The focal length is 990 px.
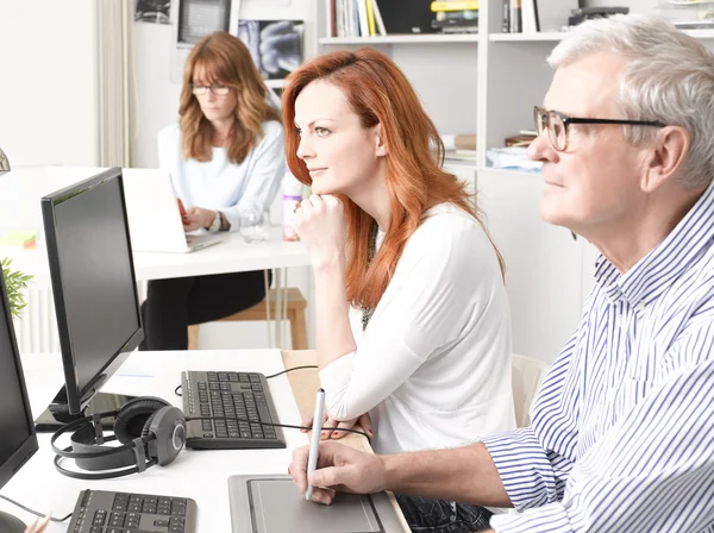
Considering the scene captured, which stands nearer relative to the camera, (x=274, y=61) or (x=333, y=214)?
(x=333, y=214)

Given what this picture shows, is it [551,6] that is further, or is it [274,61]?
[274,61]

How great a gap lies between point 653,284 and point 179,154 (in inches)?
112

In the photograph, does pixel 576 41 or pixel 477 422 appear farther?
pixel 477 422

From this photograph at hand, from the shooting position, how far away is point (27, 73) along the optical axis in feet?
13.6

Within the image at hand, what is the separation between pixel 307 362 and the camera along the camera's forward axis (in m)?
2.10

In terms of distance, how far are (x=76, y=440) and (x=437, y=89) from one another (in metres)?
3.13

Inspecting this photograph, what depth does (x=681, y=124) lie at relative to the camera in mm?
1138

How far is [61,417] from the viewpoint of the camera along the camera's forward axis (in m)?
1.71

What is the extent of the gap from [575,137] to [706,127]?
0.15 metres

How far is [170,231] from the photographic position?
123 inches

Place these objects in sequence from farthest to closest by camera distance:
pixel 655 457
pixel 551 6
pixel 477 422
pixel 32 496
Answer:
1. pixel 551 6
2. pixel 477 422
3. pixel 32 496
4. pixel 655 457

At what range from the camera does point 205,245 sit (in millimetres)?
3254

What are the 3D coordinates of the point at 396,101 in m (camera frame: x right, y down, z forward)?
(0.08, -0.32, 1.94)

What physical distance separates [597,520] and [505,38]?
2.67 meters

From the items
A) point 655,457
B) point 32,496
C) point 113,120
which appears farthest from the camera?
point 113,120

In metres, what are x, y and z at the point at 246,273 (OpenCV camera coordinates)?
(-0.42, 0.02, 3.76)

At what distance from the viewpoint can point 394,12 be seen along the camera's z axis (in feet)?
13.4

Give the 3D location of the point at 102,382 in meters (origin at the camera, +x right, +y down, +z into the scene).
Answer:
(-0.42, 0.19, 1.63)

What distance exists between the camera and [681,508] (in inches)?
43.1

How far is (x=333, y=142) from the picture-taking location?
1991 mm

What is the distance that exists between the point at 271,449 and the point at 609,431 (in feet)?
2.06

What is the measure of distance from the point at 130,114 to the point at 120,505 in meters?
3.36
